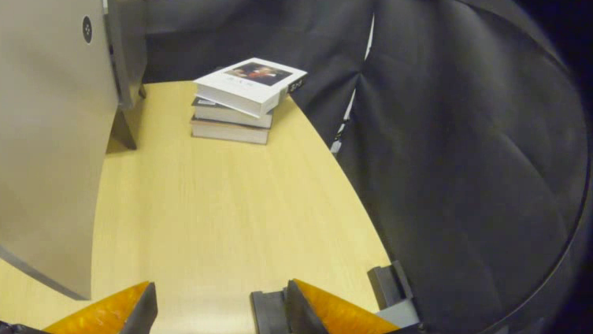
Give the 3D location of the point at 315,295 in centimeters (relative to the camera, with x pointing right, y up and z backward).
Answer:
(1.5, -7.8, -12.2)

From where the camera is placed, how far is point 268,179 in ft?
1.276

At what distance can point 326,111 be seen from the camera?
88.4 centimetres

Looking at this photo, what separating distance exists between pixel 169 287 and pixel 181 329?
0.058m

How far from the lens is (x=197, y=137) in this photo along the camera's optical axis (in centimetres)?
42.4

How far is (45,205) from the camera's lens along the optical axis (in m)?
0.088

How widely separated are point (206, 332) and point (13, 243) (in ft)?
0.732

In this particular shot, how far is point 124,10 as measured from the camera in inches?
9.24

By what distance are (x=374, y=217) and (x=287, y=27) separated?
0.796 m

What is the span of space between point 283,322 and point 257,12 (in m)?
0.774

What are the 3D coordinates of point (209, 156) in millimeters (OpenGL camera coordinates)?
(-141, 21, -398)

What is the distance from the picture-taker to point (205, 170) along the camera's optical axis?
1.216 ft

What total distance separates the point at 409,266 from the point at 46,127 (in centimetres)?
104.4

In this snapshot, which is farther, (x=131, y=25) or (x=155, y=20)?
(x=155, y=20)

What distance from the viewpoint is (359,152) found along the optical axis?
0.937 metres

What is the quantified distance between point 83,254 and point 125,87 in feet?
0.899

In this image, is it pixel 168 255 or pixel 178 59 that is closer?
pixel 168 255

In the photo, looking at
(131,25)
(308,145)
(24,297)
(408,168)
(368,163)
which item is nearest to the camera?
(24,297)

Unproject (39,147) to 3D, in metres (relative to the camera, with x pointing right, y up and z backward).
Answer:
(-0.144, 0.019, -0.088)

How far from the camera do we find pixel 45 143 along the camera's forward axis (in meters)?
0.095

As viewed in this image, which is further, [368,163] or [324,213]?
[368,163]

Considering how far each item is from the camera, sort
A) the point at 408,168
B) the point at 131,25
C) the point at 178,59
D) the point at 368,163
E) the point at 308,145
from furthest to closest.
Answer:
1. the point at 368,163
2. the point at 408,168
3. the point at 178,59
4. the point at 308,145
5. the point at 131,25

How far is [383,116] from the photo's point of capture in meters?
0.812
